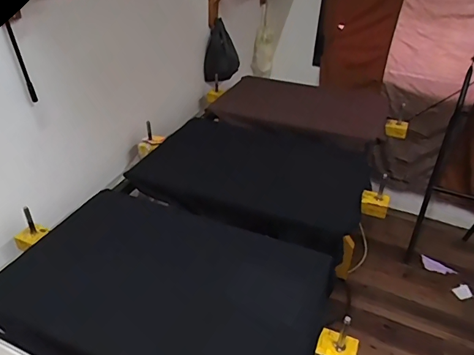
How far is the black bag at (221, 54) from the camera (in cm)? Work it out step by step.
Opposite edges: (220, 17), (220, 81)
Real span ≈ 24.6 cm
Span in pixels = 81 - 17 = 64 px
Focal length ≈ 410 px
Distance = focal length · real span / span in pixels = 410 · 24.6 / 64 = 157.6 cm
